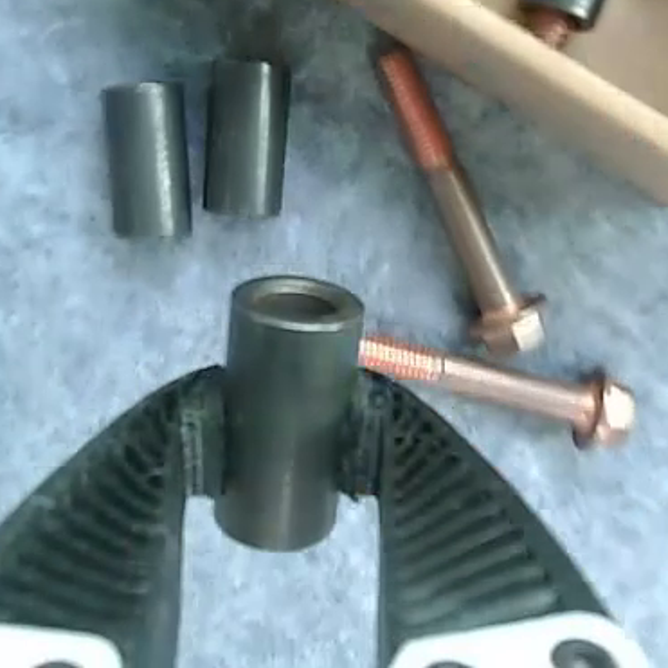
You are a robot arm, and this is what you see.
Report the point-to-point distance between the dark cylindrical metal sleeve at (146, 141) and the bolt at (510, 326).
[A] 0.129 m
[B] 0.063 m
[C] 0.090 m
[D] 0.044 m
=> [C]
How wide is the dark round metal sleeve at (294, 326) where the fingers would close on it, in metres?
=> 0.016 m
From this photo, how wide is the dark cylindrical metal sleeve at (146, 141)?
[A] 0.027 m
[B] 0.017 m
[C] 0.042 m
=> [B]
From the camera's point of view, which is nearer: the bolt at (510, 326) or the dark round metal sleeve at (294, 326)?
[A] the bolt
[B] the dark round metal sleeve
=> [B]
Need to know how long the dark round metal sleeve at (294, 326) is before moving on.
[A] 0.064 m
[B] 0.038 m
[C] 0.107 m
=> [B]
